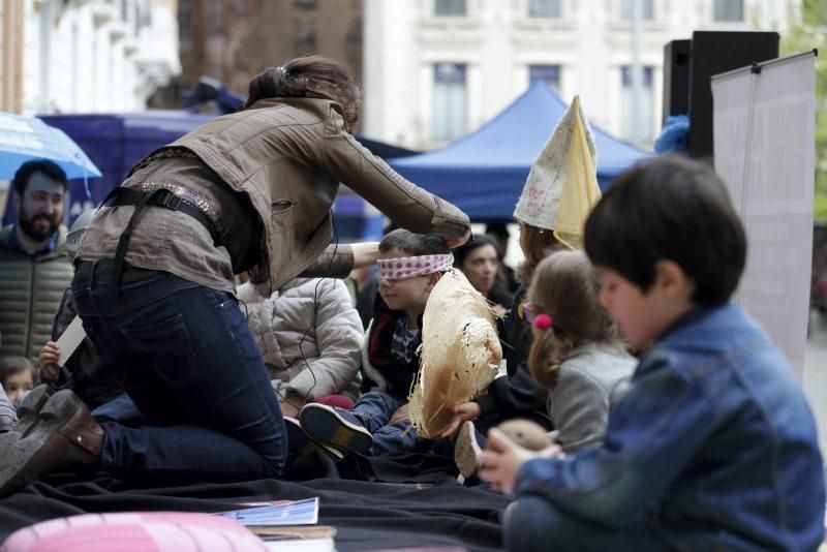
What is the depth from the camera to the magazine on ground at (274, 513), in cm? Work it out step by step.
Edge pixels: (218, 514), (319, 503)
True size across the line of sight ≈ 29.6 cm
Apparent size = sqrt((319 - 218)^2 + (514 - 503)^2) = 102 px
Focal length ≈ 1370 px
Depth = focal length * true size / apparent size = 1370 * 29.6 / 102 = 397.6 cm
